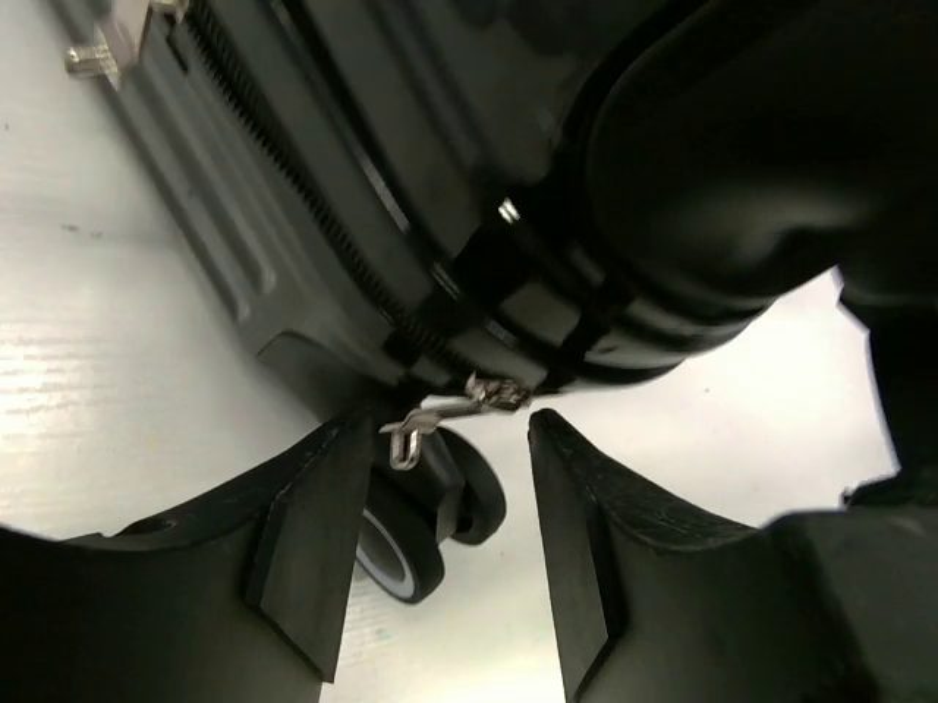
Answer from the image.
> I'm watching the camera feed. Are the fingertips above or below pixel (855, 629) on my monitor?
above
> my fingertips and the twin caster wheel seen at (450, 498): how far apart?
~6.6 cm
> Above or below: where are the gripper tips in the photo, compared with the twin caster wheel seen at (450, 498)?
above
